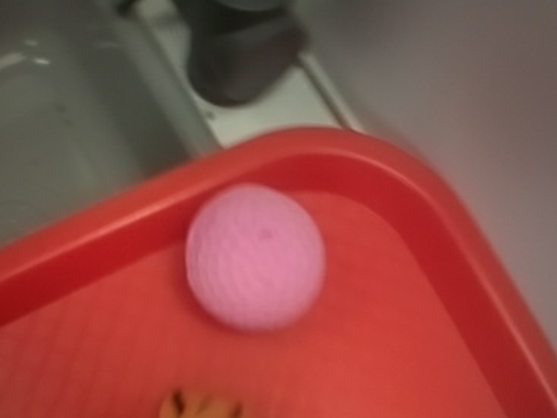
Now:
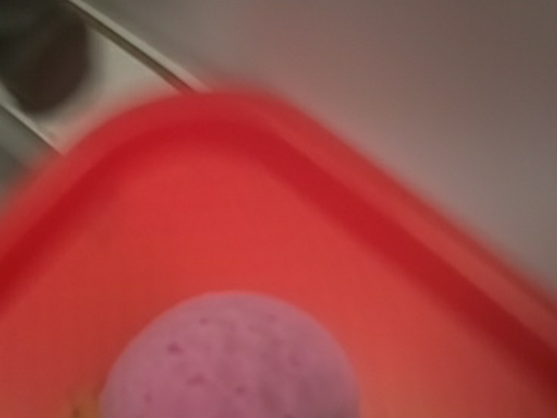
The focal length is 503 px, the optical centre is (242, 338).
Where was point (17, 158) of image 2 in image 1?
[173, 125]
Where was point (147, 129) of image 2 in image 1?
[317, 158]
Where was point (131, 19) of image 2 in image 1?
[324, 51]
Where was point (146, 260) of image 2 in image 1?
hidden
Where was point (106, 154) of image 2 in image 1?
[271, 162]
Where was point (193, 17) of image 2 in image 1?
[383, 78]
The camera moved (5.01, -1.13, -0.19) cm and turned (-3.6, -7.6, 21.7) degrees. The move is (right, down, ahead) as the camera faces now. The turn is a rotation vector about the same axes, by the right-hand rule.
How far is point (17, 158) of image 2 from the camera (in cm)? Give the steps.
Match in image 1: (173, 125)
Lens distortion: too large to triangulate
Depth: about 17.5 cm
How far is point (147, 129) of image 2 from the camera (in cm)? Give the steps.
Match in image 1: (317, 158)
Lens distortion: small
Without the rotation = (317, 158) rotated by (3.6, 7.6, -21.7) degrees = (306, 89)
Disparity in x = 306 - 147 = 159 px
Pixels from centre = 306 - 242 = 64 px
Depth = (focal length * move right - pixels from centre * move ahead) / disparity = (503 * 5.01 - 64 * (-0.19)) / 159 = (2520.03 - (-12.16)) / 159 = 2532.19 / 159 = 15.9 cm
